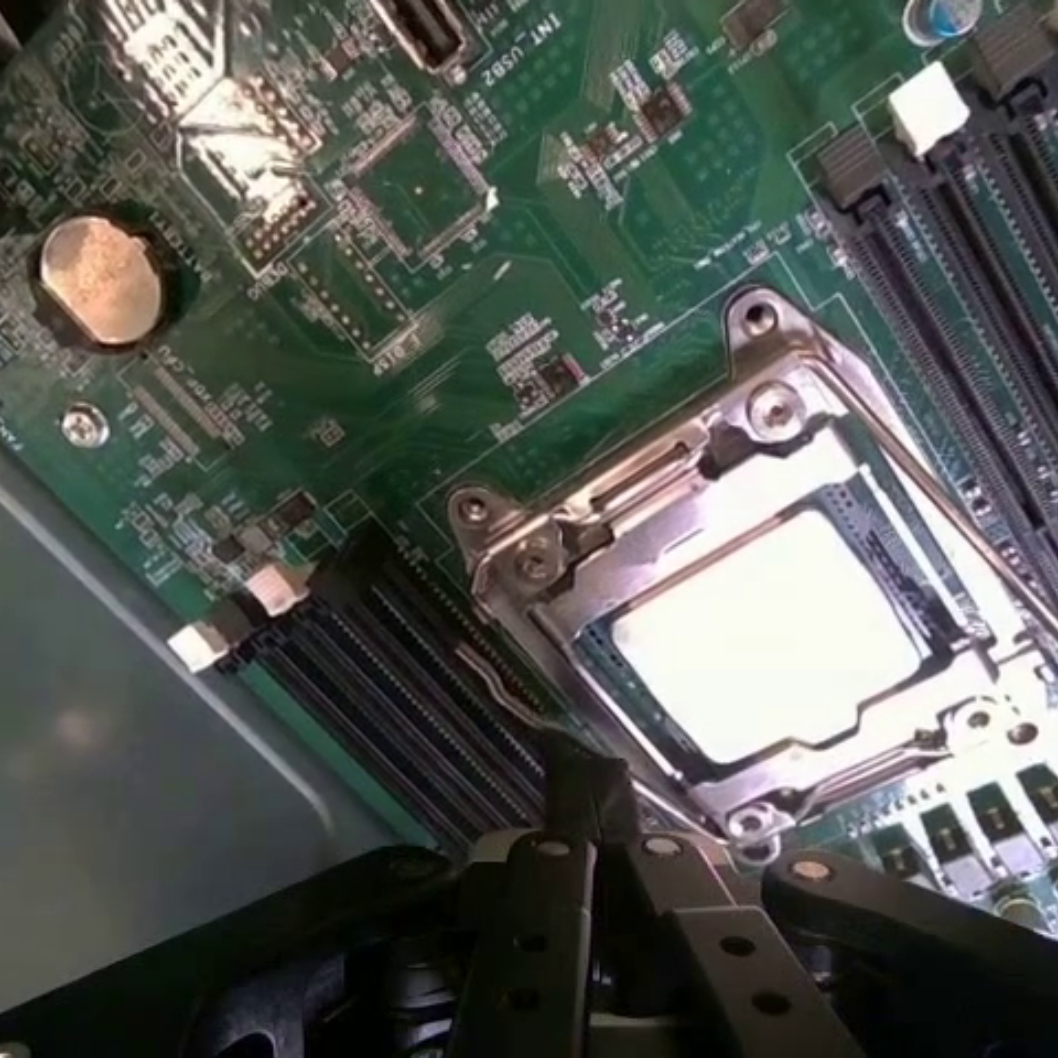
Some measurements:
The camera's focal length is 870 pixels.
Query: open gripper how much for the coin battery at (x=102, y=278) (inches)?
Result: 0.8
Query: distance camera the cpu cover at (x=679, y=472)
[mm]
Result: 137
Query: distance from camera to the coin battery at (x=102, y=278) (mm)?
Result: 134
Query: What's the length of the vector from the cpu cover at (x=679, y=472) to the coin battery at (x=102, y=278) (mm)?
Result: 95
